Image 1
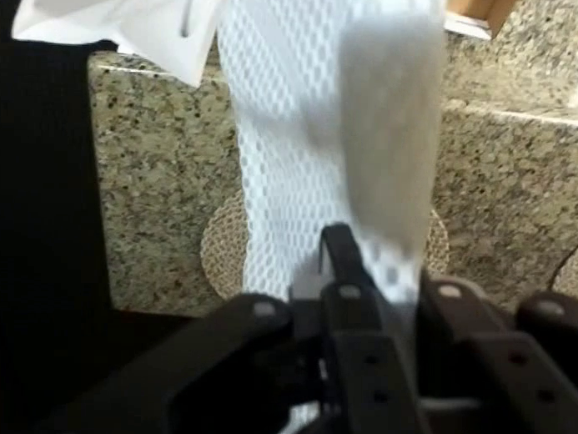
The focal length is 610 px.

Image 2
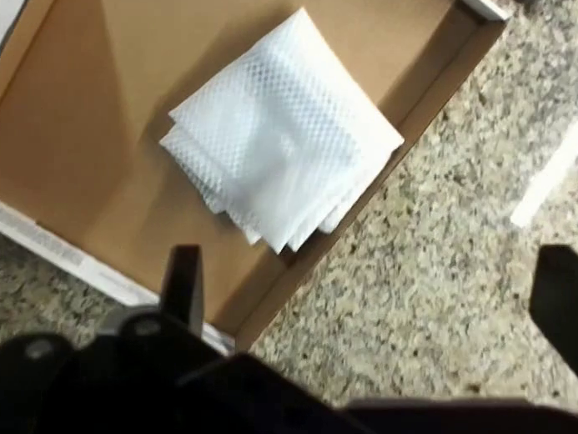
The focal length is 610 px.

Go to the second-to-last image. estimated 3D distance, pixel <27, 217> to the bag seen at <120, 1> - 164.1 centimeters.
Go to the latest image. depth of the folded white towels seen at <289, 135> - 52.4 centimeters.
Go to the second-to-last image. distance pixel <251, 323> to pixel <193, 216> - 76.2 centimeters.
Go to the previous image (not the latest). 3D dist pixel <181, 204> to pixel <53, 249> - 141.2 centimeters.
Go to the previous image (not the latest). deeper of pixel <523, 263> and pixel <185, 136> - Pixel <523, 263>.
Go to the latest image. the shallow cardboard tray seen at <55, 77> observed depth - 53.1 centimeters.
